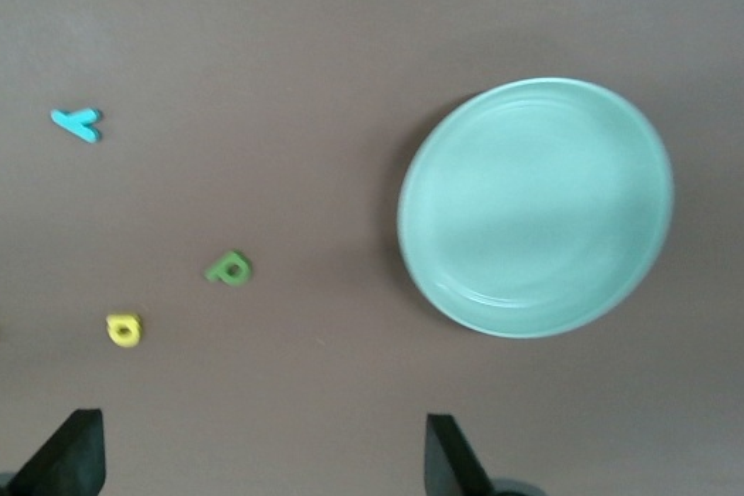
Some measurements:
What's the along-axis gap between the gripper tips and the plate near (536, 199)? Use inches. About 10.3 inches, forward only.
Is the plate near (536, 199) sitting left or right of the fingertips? It's right for the plate near (536, 199).
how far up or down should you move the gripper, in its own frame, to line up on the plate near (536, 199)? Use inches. You'd move 2.0 inches up.
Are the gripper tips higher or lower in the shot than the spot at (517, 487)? In the shot, the gripper tips appear higher than the spot at (517, 487).
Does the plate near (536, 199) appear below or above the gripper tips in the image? In the image, the plate near (536, 199) is above the gripper tips.
